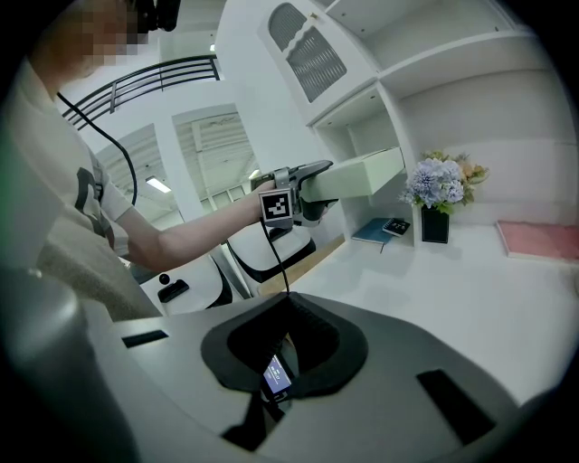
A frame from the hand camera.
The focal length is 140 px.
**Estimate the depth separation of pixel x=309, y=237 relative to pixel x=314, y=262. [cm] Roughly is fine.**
27 centimeters

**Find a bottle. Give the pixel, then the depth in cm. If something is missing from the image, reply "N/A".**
N/A

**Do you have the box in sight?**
yes

